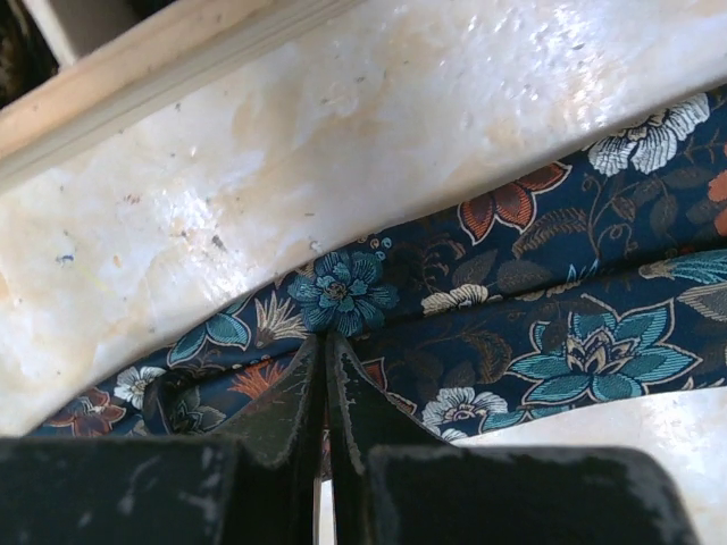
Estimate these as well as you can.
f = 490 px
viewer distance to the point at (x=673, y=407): 6 inches
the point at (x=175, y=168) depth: 5 inches
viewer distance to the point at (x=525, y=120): 5 inches
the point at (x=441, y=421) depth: 6 inches
